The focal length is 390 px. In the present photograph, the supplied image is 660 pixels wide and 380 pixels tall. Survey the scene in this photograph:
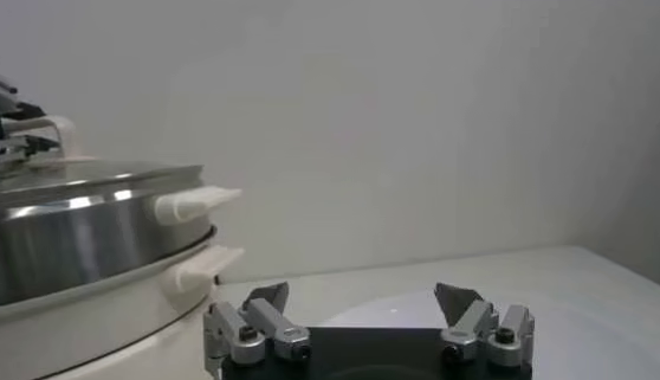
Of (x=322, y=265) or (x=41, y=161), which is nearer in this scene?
(x=41, y=161)

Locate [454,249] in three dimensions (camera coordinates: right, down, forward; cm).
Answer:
(22.0, 10.4, 67.2)

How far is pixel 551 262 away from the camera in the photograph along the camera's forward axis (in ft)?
1.958

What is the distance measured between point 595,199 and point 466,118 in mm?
271

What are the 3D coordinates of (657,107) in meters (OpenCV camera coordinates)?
(0.545, -0.138, 0.621)

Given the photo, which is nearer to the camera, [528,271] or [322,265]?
[528,271]

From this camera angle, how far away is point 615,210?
2.139 ft

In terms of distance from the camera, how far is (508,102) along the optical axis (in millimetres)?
625

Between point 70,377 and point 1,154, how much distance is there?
20.0 cm

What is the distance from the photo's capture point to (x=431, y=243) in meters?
0.672

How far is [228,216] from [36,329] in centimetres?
42.3

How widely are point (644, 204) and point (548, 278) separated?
28.0cm

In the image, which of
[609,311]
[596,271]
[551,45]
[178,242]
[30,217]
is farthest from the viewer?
[551,45]

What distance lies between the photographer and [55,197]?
0.885ft

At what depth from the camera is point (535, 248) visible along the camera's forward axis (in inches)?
26.28

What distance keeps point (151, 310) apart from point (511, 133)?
581mm

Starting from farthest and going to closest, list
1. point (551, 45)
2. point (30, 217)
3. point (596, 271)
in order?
point (551, 45), point (596, 271), point (30, 217)

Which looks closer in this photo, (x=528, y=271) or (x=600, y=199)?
(x=528, y=271)

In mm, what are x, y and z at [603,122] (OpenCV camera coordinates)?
(457, -112, 626)

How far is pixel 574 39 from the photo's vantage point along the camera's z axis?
1.985ft

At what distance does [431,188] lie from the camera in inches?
25.79

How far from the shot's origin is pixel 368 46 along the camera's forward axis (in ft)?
2.037

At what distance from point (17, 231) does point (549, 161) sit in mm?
695
